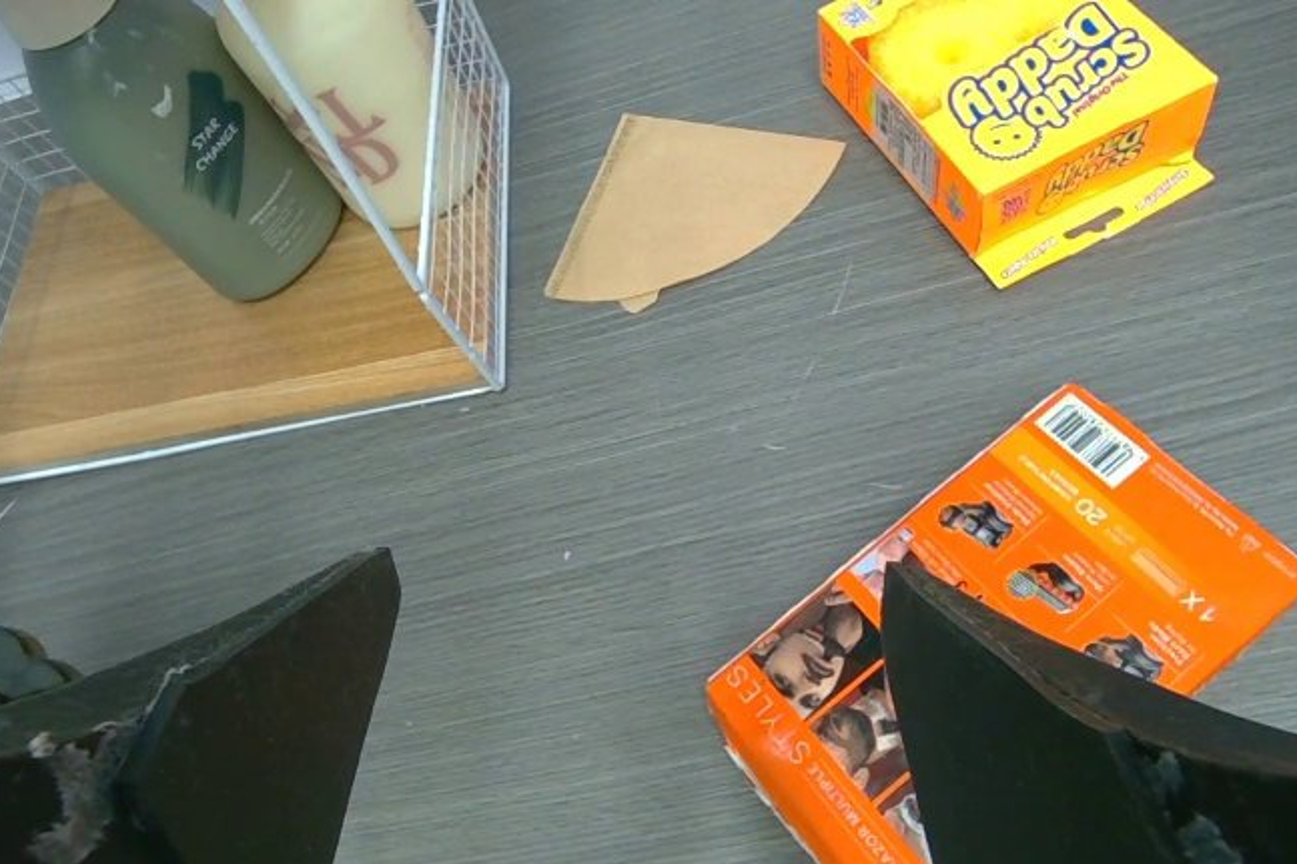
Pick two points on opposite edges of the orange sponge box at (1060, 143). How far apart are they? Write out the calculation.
Physical size ≈ 12.9 cm
Edge pixels: (877, 143), (1195, 143)
Apparent size = 1195 - 877 = 318 px
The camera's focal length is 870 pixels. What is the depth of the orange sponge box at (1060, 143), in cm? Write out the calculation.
Distance = focal length × physical size / apparent size = 870 × 12.9 / 318 = 35.3 cm
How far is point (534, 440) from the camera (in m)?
0.386
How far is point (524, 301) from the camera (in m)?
0.417
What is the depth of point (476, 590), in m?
0.363
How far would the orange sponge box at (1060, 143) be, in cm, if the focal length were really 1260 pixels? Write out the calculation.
Distance = focal length × physical size / apparent size = 1260 × 12.9 / 318 = 51.1 cm
